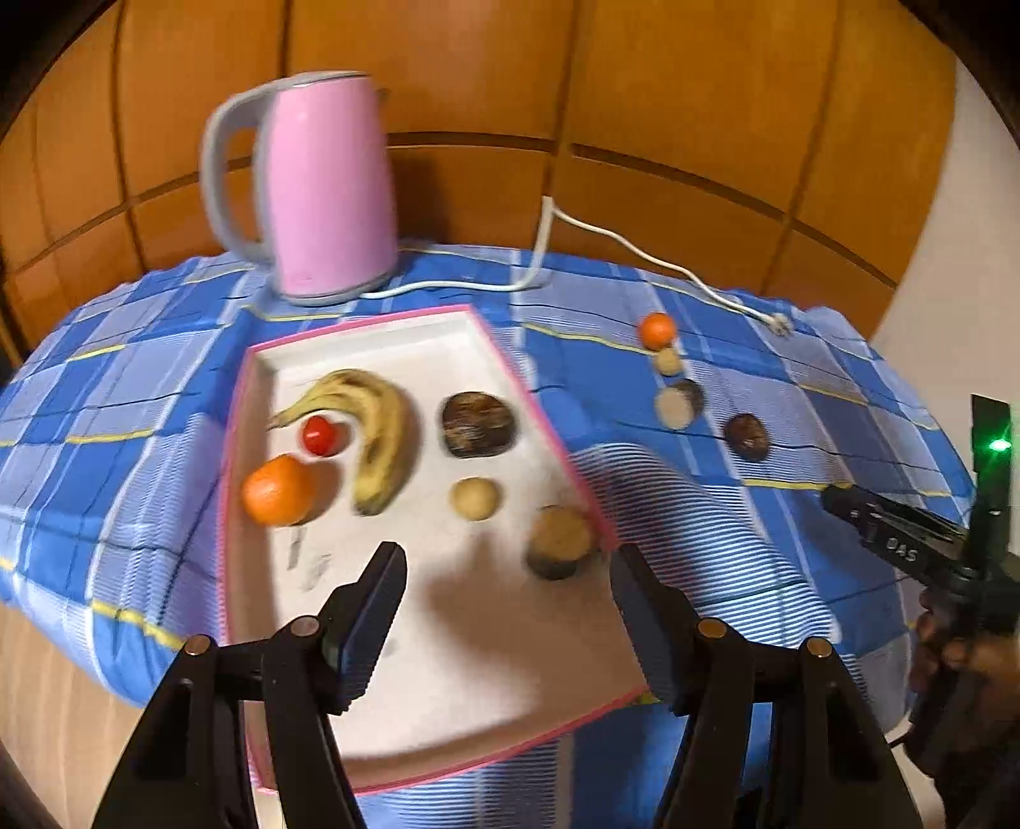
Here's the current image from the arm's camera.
camera range to the cut brown fruit at (561, 541): 18.1 centimeters
viewer distance to the banana at (377, 427): 21.6 centimeters
the pink kettle at (332, 185) distance from the cut brown fruit at (561, 541): 34.6 centimeters
Euclidean the small tan fruit at (475, 498)–the banana at (377, 427): 7.1 centimeters
the dark brown fruit at (479, 423) to the red tomato at (320, 435) dist: 9.7 centimeters
